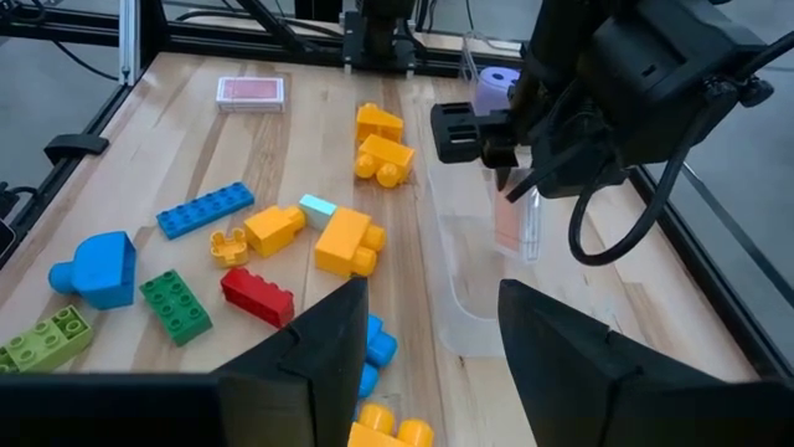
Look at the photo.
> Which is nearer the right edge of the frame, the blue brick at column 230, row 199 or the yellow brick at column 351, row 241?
The yellow brick.
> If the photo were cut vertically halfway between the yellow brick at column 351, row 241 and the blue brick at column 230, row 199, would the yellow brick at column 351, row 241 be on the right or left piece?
Right.
